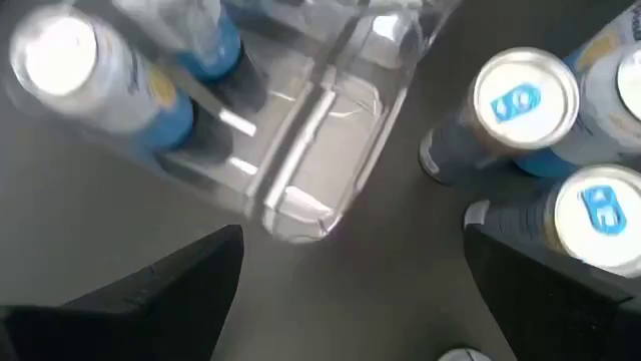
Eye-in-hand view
Left or right of the gripper: the slim can at 85,74? Reply in plain English.

Measured against the claw, the slim can at 85,74 lies left.

How far is the slim can at 85,74 in front of your fingers, counting only the gripper's forward direction? Reply in plain English.

Measured along the approach axis, the fingertips are short of the slim can at 85,74 by 4 inches.

in the cam frame, jaws up or down toward the slim can at 85,74
Reply in plain English.

Pointing the TCP at the slim can at 85,74 means moving it in the image up.

